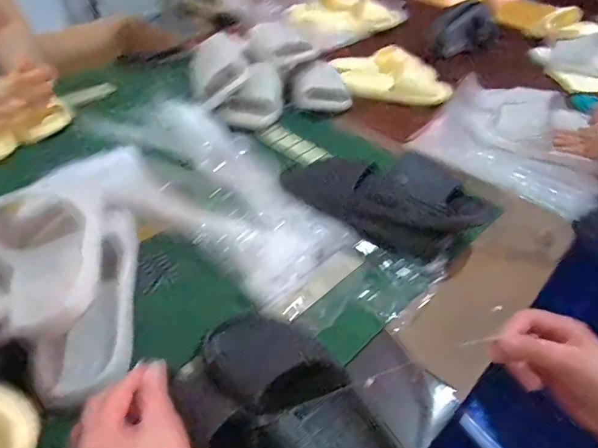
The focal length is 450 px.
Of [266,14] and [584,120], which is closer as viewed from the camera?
[584,120]

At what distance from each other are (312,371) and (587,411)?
0.811ft

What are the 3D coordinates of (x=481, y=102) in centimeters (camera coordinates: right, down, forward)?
(38.4, -25.7, 91.3)

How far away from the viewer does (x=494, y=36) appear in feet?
4.273

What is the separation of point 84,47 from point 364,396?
4.647ft

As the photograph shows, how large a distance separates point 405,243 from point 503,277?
175 millimetres

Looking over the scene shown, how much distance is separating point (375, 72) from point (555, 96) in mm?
401

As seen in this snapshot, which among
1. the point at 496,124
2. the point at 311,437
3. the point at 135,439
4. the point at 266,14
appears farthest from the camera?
the point at 266,14

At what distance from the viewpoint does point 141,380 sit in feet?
1.257

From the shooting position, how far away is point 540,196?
69.5cm

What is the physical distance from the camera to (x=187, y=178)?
2.330 ft

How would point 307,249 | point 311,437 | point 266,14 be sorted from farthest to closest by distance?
point 266,14 > point 307,249 > point 311,437

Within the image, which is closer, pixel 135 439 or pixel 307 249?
pixel 135 439

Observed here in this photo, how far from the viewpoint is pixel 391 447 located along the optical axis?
1.339 feet

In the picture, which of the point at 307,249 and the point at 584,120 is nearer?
the point at 307,249

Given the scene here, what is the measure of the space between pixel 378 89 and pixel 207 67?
39.2 centimetres

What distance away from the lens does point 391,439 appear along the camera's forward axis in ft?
1.358

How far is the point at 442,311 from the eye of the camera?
2.130ft

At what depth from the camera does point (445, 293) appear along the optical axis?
649mm

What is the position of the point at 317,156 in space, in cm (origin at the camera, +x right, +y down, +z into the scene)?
(3.4, -11.8, 78.8)

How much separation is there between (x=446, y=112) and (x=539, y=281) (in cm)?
44.3

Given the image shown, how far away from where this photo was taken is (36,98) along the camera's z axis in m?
0.820

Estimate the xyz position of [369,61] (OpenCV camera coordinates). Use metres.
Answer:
(0.173, -0.395, 1.076)
